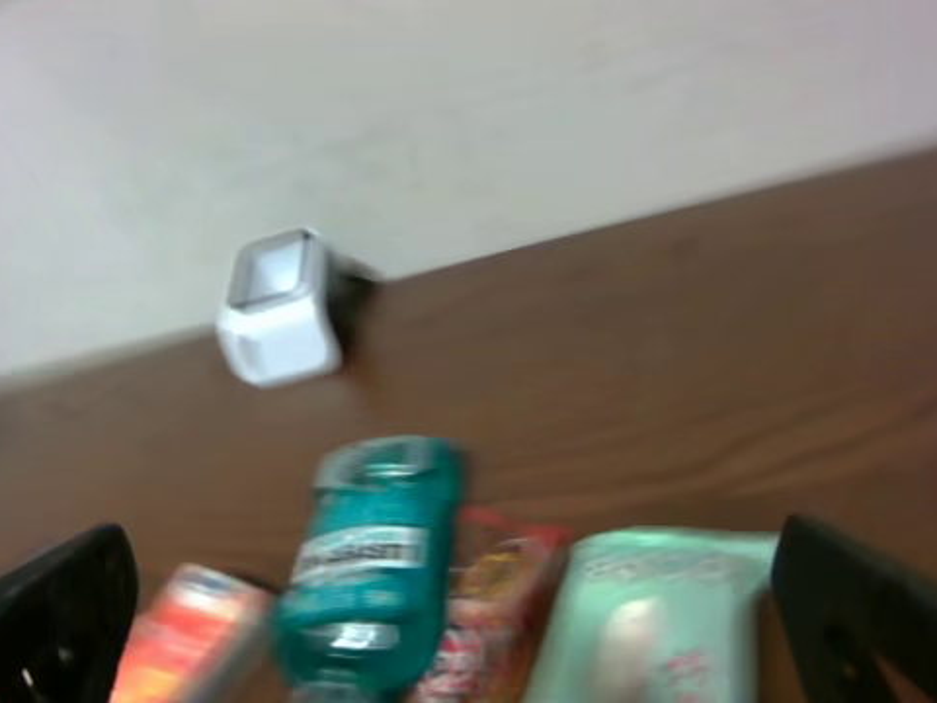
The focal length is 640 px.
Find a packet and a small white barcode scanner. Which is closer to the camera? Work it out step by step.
Packet: pixel (651, 643), depth ≈ 21.0 cm
Small white barcode scanner: pixel (299, 289), depth ≈ 50.3 cm
Comparison: 21.0 < 50.3
Closer: packet
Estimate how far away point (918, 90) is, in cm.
50.4
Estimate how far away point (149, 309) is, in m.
0.68
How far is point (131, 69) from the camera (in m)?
0.55
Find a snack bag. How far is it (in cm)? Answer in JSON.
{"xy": [512, 553], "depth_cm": 27.9}
